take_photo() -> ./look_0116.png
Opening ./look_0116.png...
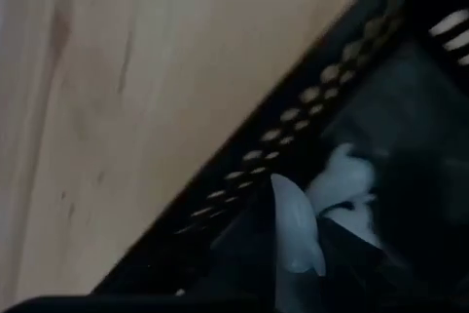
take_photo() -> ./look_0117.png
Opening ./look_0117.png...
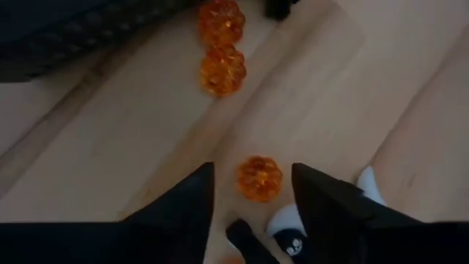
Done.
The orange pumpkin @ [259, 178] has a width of 22 mm.
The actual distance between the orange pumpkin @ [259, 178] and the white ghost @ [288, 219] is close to 29 mm.
